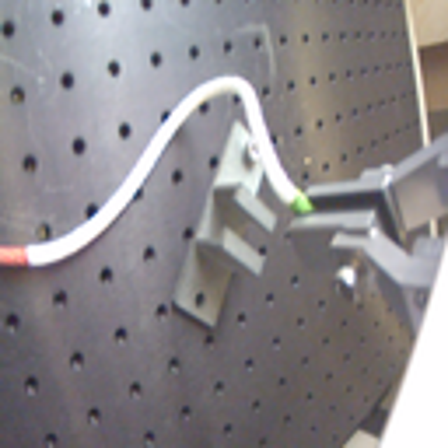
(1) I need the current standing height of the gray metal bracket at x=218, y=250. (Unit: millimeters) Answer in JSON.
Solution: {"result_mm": 30}
